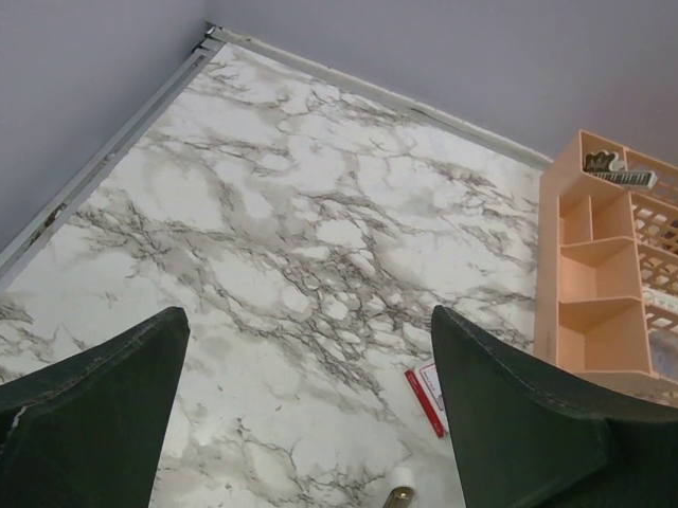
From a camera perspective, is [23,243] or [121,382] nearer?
[121,382]

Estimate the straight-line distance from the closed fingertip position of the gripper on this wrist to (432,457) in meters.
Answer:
0.330

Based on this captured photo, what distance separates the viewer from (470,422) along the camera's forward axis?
10.9cm

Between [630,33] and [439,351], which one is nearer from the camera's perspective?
[439,351]

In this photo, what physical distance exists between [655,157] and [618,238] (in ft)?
0.748

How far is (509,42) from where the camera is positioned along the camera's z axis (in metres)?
0.593

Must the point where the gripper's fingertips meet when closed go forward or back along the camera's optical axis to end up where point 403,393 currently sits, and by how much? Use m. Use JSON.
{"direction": "forward", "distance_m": 0.296}

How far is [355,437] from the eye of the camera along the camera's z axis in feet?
1.351

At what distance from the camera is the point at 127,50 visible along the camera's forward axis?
0.552m

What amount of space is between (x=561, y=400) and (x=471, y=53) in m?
0.635

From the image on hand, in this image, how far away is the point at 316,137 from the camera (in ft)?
1.989

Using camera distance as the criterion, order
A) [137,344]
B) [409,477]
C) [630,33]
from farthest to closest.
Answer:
[630,33] > [409,477] > [137,344]

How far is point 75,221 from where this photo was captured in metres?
0.462

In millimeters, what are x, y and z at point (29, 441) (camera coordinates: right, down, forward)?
(-47, 29, 68)

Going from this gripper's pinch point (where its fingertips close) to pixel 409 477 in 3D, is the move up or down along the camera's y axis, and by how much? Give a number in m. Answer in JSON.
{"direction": "down", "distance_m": 0.178}

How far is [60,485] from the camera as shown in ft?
0.249

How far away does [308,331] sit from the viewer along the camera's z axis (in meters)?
0.457

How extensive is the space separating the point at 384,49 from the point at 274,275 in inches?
15.10

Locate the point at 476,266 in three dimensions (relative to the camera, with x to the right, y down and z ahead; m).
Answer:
(0.164, 0.015, 0.551)

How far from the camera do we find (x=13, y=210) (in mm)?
464

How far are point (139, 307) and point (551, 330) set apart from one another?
42.0 centimetres

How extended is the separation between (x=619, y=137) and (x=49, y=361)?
736 millimetres

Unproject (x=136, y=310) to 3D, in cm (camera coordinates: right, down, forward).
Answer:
(-19.2, 5.4, 42.8)

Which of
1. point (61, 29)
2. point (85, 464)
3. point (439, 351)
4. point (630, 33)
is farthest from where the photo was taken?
point (630, 33)

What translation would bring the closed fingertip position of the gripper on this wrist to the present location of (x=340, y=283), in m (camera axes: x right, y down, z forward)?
(0.012, 0.011, 0.346)

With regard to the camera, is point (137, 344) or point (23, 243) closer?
point (137, 344)

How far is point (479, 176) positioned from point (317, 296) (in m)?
0.309
